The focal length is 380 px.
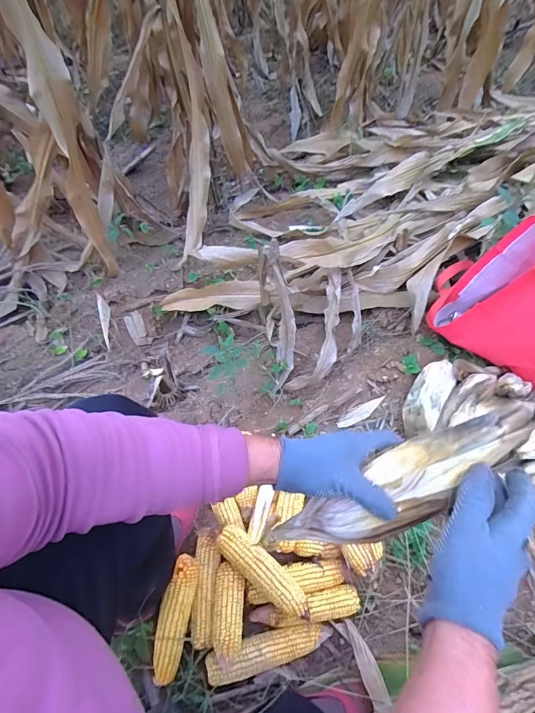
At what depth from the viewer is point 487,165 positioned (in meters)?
1.329

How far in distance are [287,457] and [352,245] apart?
876mm

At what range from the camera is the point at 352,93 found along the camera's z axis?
1.728 meters

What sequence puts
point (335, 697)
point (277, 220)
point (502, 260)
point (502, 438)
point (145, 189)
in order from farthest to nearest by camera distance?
point (145, 189) → point (277, 220) → point (502, 260) → point (335, 697) → point (502, 438)

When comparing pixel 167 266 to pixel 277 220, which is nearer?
pixel 167 266

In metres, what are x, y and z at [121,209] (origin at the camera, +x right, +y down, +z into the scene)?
(-0.608, -0.620, 1.629)

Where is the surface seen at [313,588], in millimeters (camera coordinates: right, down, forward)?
(84, 414, 680)

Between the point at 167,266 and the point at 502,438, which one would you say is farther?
the point at 167,266

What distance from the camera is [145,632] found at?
0.657 metres

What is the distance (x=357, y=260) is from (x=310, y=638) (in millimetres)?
892

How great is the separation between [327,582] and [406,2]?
2.367 meters

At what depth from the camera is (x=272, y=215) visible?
4.958ft

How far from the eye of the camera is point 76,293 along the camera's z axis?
1.347 metres

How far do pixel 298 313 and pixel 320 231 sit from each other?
1.504 feet

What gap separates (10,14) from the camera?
1052mm

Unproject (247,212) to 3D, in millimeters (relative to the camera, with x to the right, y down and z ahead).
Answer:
(-72, -559, 1475)

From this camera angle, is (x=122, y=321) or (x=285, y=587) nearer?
(x=285, y=587)

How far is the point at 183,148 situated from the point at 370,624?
209.2 cm

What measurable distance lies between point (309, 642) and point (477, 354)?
26.73 inches

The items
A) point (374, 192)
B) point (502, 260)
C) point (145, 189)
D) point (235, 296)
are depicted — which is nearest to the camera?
point (502, 260)

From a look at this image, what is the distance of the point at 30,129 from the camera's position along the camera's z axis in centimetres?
203.1

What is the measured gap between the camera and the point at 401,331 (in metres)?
0.976

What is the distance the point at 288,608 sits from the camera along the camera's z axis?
609 mm
